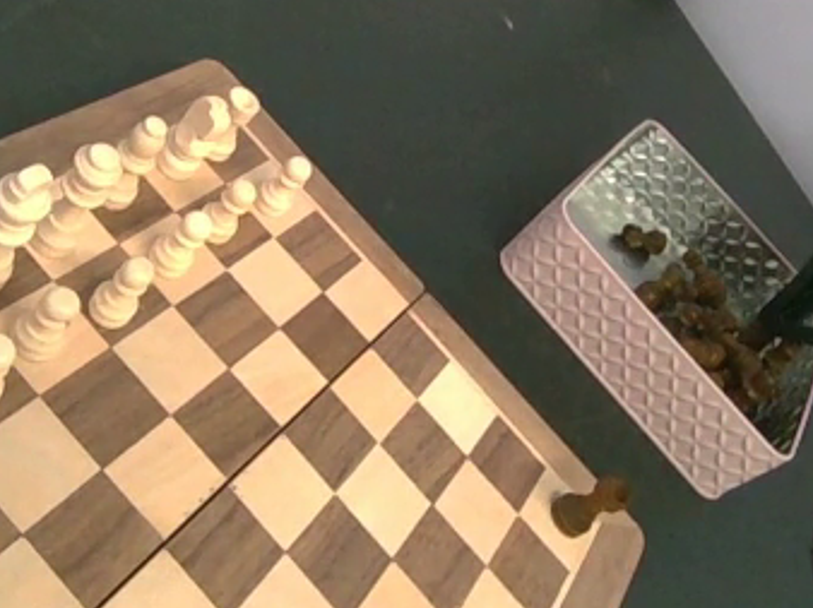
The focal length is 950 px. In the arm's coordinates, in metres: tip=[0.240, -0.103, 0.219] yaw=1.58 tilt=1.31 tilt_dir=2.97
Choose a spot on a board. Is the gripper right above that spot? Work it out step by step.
Board: at (140, 426)
Where the gripper would land: below the image
Gap right in the image ≈ 0.030 m
Gap up in the image ≈ 0.116 m
Image right, in the arm's axes = (cos(yaw), sin(yaw)) = (cos(1.58), sin(1.58)) = (-0.009, 1.000)
Image up, in the arm's axes = (-sin(yaw), cos(yaw)) = (-1.000, -0.009)
Move = gap right × image right + gap up × image up = 0.030 × (-0.009, 1.000) + 0.116 × (-1.000, -0.009) = (-0.116, 0.029) m
New position = tip + move = (0.240, -0.103) + (-0.116, 0.029) = (0.124, -0.074) m
Length of the move = √((-0.116)² + 0.029²) = 0.120 m
Lined up (within 0.02 m)? 0.120 ≥ 0.02, so no
